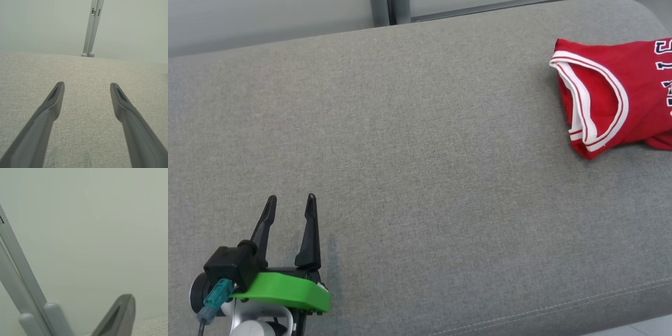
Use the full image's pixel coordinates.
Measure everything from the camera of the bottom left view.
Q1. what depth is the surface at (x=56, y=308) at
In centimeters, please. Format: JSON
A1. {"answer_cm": 72.8}

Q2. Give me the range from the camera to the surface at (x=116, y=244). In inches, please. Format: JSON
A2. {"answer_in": 25.5}

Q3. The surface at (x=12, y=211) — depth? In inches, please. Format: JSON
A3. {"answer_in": 24.8}

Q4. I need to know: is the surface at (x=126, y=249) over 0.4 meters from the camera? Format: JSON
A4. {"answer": true}

